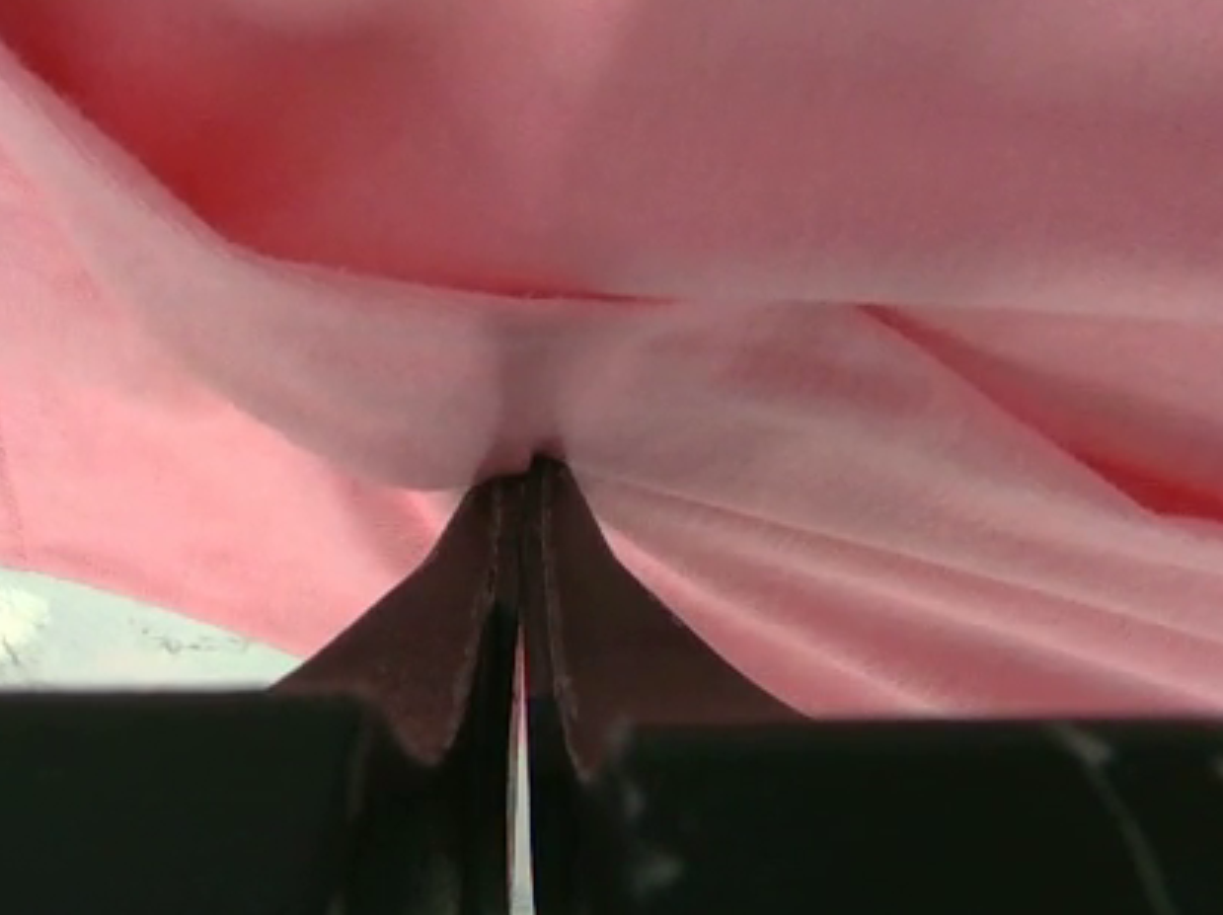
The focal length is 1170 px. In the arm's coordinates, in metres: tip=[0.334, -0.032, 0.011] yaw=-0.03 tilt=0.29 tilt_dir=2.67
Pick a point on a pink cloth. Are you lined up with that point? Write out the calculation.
Pink cloth: at (857, 90)
Going straight down, the gripper lands at: (522, 490)
Gap right in the image ≈ 0.030 m
Gap up in the image ≈ 0.066 m
Image right, in the arm's axes = (cos(yaw), sin(yaw)) = (cos(-0.03), sin(-0.03)) = (1.000, -0.030)
Image up, in the arm's axes = (-sin(yaw), cos(yaw)) = (0.030, 1.000)
Move = gap right * image right + gap up * image up = 0.030 * (1.000, -0.030) + 0.066 * (0.030, 1.000) = (0.032, 0.065) m
Goal = tip + move = (0.334, -0.032) + (0.032, 0.065) = (0.366, 0.033) m
Length of the move = sqrt(0.032^2 + 0.065^2) = 0.072 m
Lined up (within 0.02 m)? 0.072 >= 0.02, so no
